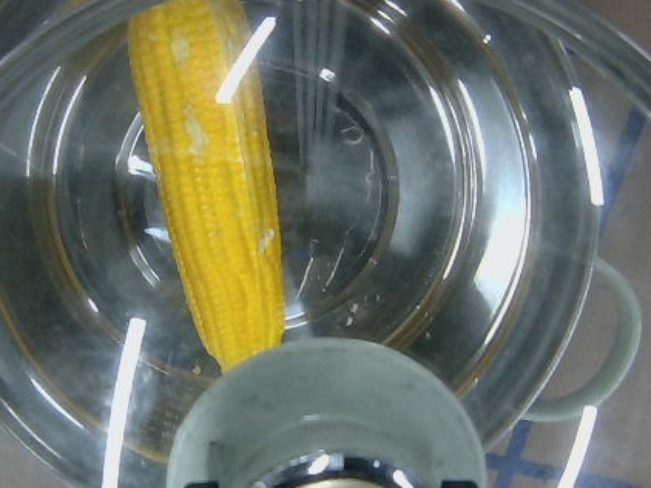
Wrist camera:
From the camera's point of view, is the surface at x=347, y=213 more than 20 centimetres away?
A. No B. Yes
B

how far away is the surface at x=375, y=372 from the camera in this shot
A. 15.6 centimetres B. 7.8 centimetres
A

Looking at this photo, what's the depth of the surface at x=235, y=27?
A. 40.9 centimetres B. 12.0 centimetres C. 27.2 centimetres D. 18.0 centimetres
C

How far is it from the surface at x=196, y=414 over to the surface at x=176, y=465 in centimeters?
1.3 centimetres

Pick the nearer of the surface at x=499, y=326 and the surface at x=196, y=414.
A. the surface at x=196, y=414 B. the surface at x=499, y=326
A

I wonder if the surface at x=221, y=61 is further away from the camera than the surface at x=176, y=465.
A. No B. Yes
B

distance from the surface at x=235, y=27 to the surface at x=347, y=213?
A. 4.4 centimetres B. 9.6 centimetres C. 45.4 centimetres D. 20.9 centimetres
B

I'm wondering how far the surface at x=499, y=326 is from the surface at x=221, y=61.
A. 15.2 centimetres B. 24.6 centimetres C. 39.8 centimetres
A

